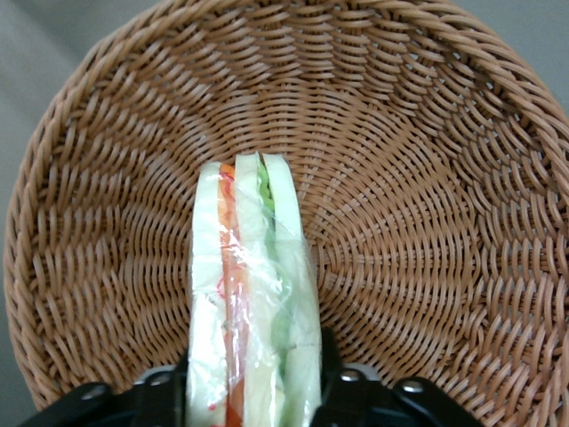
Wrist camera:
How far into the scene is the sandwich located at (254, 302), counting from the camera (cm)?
13.1 cm

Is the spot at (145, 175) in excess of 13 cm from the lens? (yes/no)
yes

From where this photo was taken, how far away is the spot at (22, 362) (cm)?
17.8 cm

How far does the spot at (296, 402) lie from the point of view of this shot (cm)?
11.9 cm

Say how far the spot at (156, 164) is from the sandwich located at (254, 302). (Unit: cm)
12.6 cm

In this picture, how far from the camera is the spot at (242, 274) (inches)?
5.4 in

